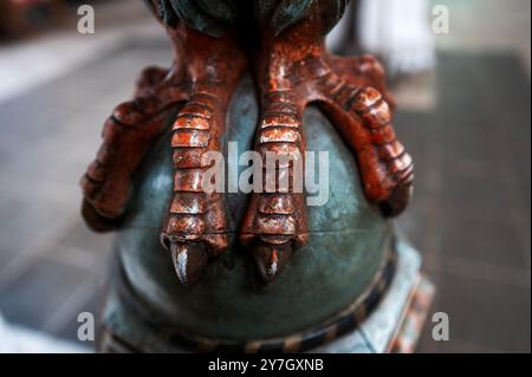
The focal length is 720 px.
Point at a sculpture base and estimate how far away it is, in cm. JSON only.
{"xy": [365, 338], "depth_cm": 44.4}
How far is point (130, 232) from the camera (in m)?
0.44
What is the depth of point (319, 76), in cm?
42.9
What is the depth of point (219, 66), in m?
0.42
